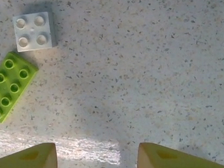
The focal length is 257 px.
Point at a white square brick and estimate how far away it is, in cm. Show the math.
Pixel: (34, 30)
Endpoints: (31, 13), (37, 50)
Apparent size = √((37 − 31)² + (50 − 13)²) = 37 px
Real size ≈ 3.2 cm
Depth = focal length × real size / apparent size = 257 × 3.2 / 37 = 22.2 cm
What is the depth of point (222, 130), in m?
0.24
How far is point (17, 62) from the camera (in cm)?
23.5
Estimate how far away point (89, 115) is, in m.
0.25
